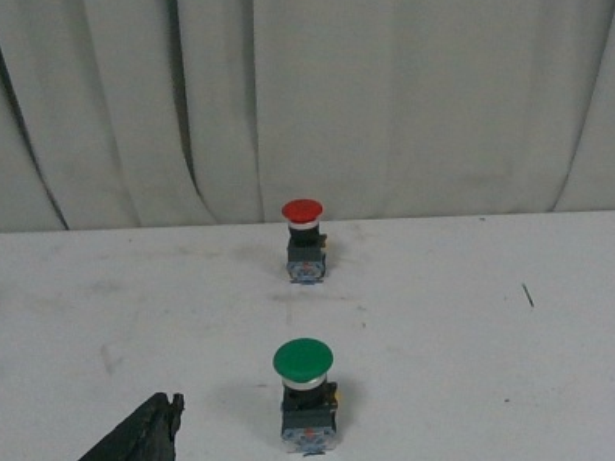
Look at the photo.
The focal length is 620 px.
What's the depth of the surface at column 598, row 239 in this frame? Somewhere near 0.649 meters.
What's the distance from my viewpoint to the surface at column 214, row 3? I'd estimate 0.577 meters.
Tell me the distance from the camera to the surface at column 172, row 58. Maybe 0.613 meters.
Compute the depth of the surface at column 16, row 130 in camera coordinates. Estimated at 0.662 meters.
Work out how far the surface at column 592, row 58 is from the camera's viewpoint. Depth: 0.598 meters.
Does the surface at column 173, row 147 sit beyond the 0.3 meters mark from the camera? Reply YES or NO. YES.
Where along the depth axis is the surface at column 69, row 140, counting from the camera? The depth is 0.666 meters.
